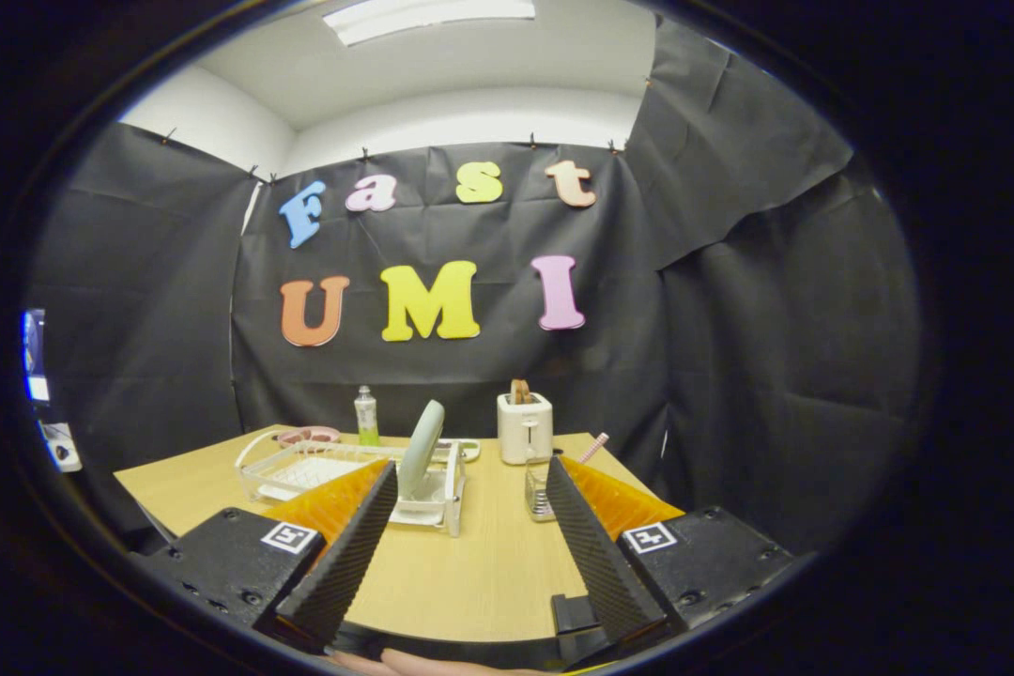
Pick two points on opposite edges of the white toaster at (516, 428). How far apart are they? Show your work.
True size ≈ 12.9 cm
Edge pixels: (497, 429), (552, 427)
Size in the image = sqrt((552 - 497)^2 + (429 - 427)^2) = 55 px
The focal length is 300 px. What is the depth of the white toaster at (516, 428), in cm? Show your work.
Depth = focal length * true size / size in the image = 300 * 12.9 / 55 = 70.4 cm
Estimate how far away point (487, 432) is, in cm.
102.0
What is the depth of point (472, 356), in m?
1.04
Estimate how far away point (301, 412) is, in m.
1.00
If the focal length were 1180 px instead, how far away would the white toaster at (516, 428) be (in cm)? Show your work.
Depth = focal length * true size / size in the image = 1180 * 12.9 / 55 = 276.8 cm
